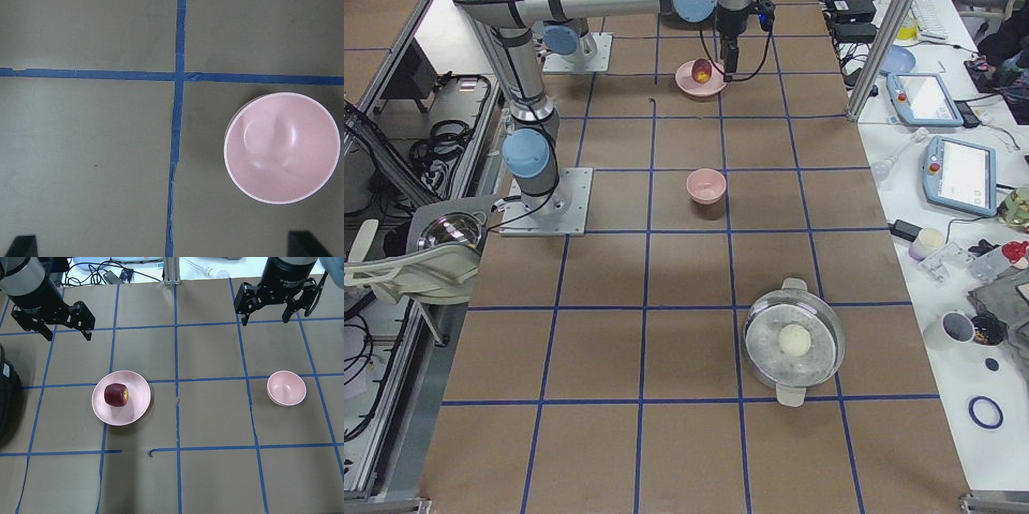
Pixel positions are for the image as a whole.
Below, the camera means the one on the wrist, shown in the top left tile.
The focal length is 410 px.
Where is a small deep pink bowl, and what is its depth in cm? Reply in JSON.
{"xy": [282, 146], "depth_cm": 47.2}
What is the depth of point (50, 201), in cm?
48.8
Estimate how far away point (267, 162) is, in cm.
47.5
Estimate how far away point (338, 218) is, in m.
0.49
